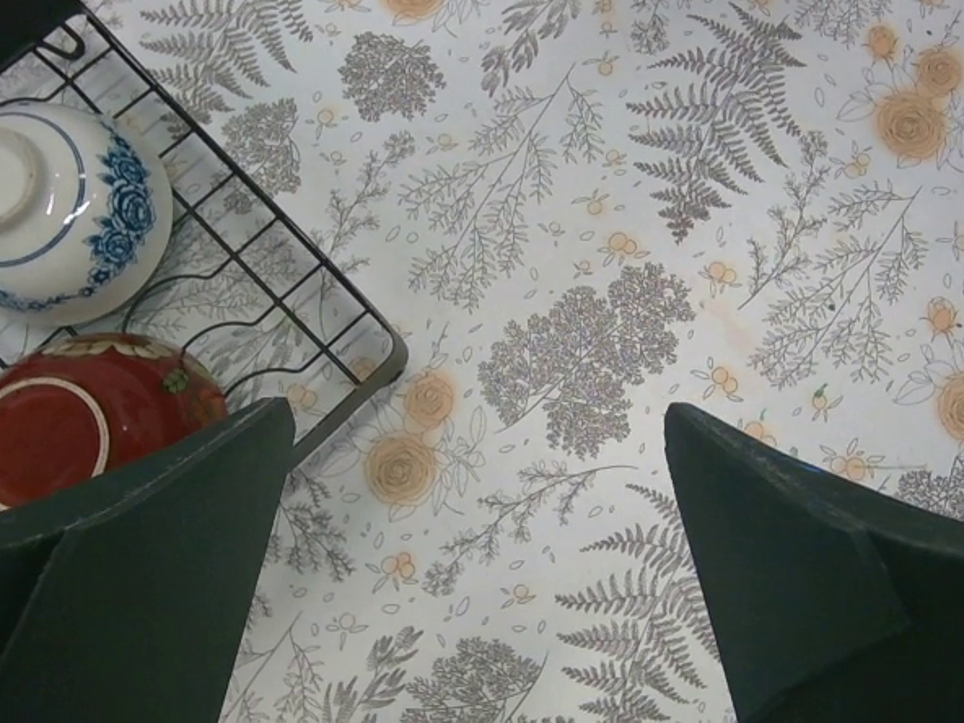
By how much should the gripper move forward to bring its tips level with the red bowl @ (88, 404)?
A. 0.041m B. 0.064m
B
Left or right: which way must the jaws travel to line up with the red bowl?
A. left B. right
A
